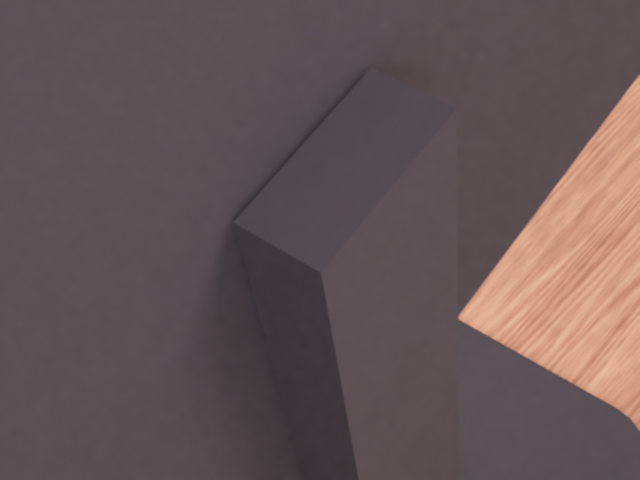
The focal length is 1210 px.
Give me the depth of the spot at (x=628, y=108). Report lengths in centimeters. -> 63.7
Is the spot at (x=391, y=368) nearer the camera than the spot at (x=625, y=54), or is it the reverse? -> spot at (x=391, y=368)
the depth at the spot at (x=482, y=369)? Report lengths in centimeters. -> 54.9
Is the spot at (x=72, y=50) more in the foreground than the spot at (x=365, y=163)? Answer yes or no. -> yes
